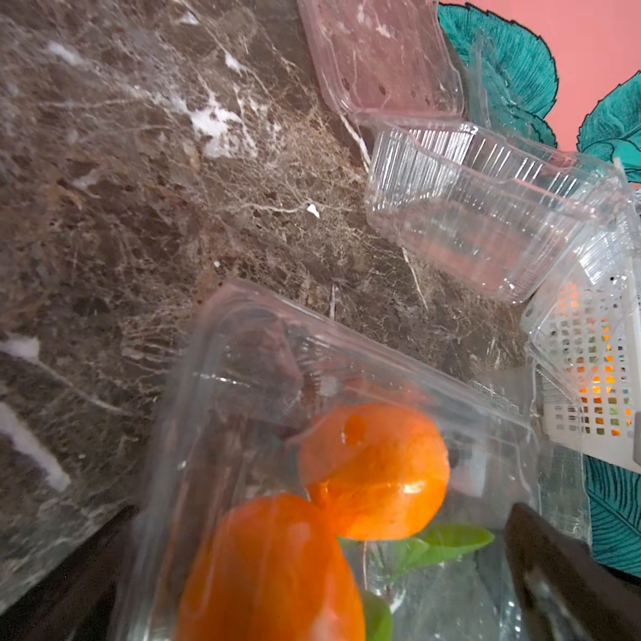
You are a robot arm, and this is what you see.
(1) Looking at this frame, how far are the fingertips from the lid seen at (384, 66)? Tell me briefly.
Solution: 292 mm from the fingertips.
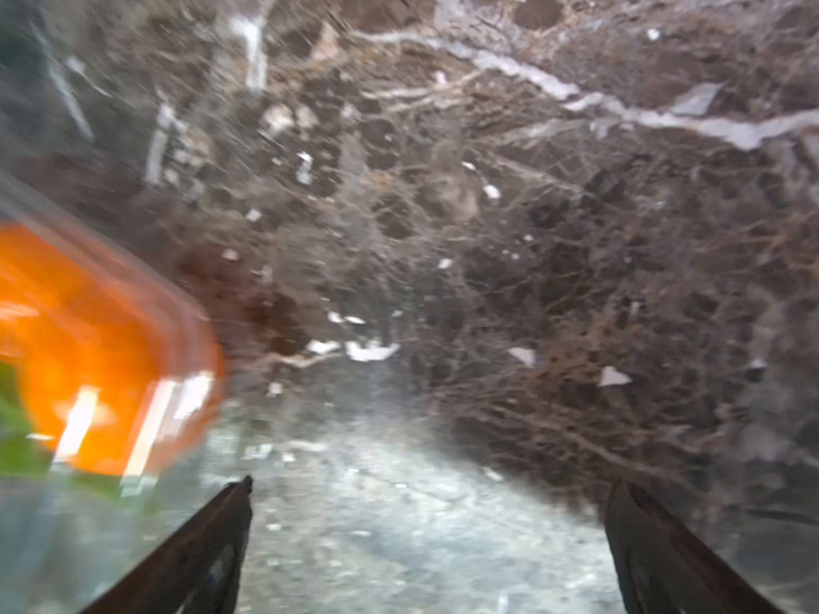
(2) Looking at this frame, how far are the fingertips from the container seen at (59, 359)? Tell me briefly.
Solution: 133 mm from the fingertips.
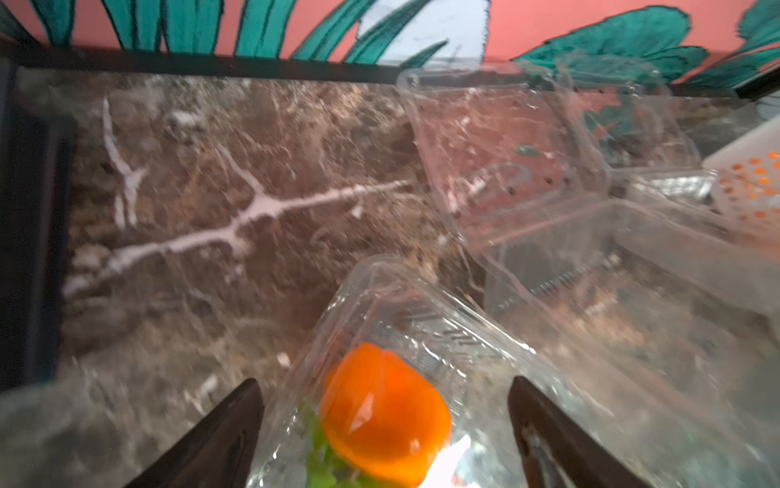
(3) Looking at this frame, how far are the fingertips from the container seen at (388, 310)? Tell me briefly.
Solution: 84 mm from the fingertips.
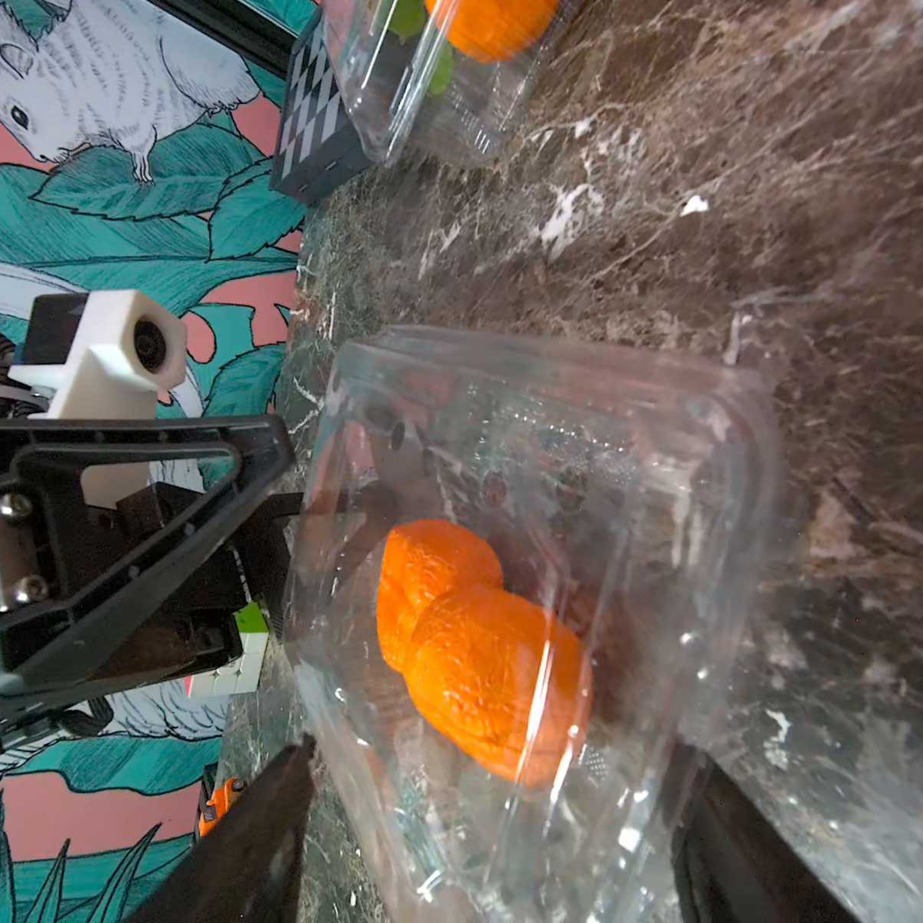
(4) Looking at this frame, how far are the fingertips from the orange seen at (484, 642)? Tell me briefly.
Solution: 49 mm from the fingertips.
